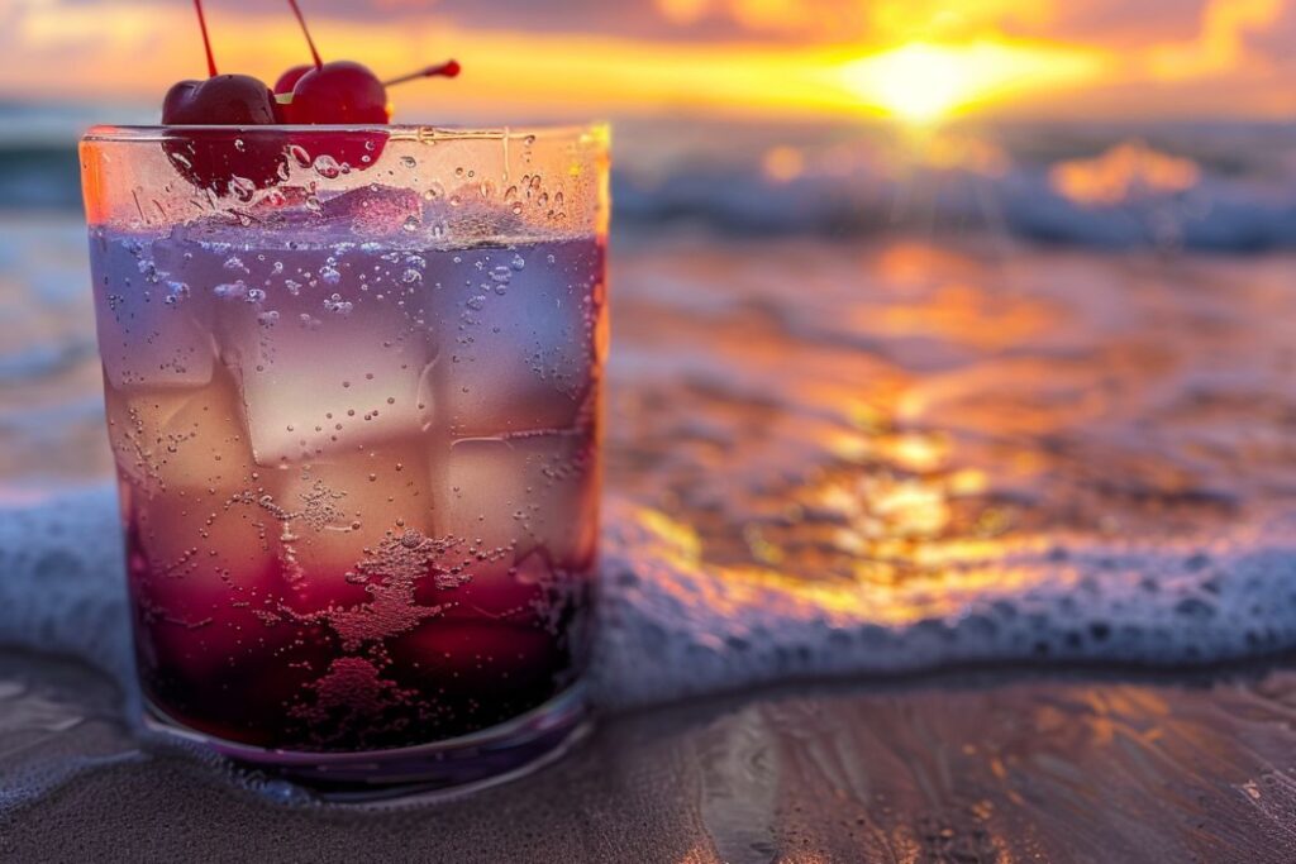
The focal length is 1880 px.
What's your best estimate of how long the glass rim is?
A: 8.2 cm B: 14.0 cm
A
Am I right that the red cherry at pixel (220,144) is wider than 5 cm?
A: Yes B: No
B
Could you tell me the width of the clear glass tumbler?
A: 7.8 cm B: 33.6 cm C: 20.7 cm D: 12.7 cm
A
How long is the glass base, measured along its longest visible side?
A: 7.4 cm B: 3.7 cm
A
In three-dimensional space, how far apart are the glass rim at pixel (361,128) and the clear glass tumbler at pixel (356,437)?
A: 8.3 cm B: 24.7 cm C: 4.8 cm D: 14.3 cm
C
